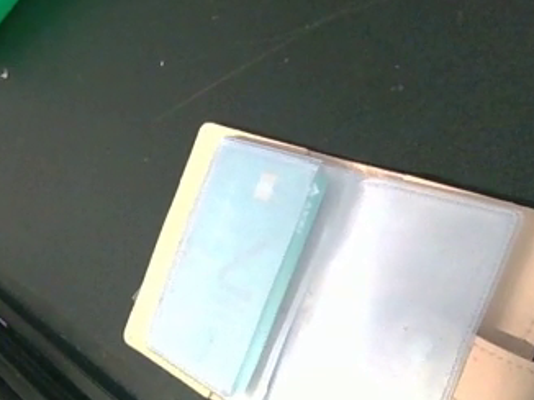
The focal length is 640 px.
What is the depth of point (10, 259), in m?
0.380
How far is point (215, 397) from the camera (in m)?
0.251
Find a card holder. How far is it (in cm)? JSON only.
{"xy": [502, 387], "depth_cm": 17.5}
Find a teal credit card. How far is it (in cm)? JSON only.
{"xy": [251, 222], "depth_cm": 25.0}
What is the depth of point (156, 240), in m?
0.297
